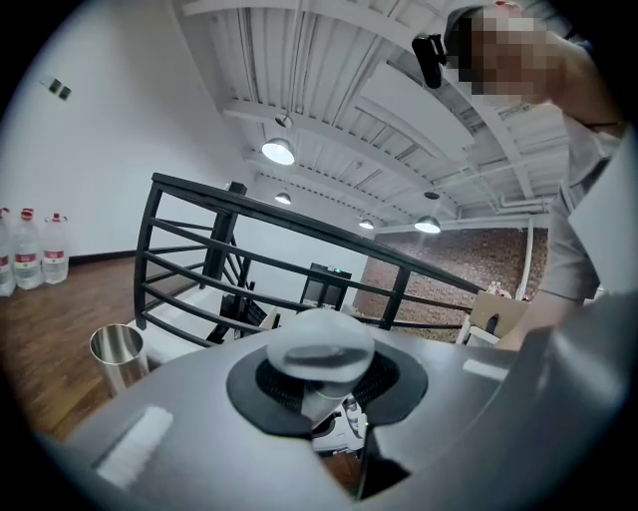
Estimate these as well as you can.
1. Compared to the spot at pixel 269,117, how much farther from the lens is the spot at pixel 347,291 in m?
4.49
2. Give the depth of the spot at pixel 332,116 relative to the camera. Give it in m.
1.96
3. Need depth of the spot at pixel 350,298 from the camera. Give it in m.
6.51
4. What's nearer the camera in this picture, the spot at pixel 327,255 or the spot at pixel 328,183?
spot at pixel 328,183
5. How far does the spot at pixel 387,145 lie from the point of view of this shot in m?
2.20
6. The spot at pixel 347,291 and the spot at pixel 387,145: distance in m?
5.63
